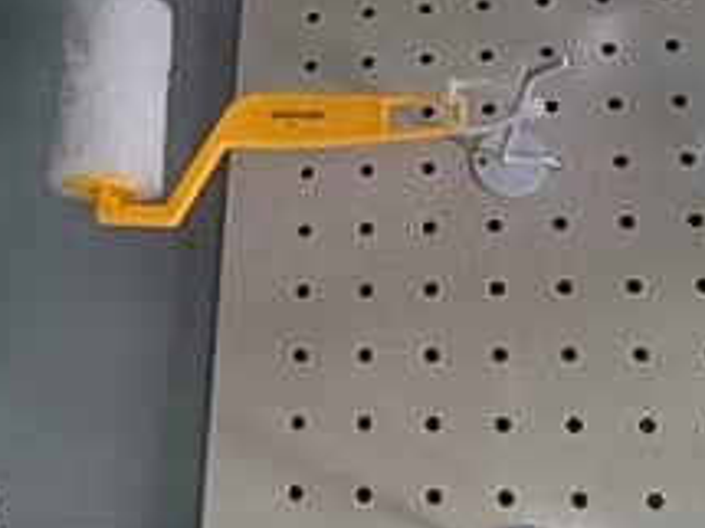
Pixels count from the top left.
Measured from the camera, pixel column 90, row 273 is 37.1 cm away.
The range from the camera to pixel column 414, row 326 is 31.5 cm.
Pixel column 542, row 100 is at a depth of 33.3 cm.
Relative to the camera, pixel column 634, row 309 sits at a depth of 30.4 cm.
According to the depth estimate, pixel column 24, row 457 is 35.2 cm from the camera.
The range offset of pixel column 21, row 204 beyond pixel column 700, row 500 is 10.4 cm.
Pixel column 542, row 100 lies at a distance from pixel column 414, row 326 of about 12.4 cm.
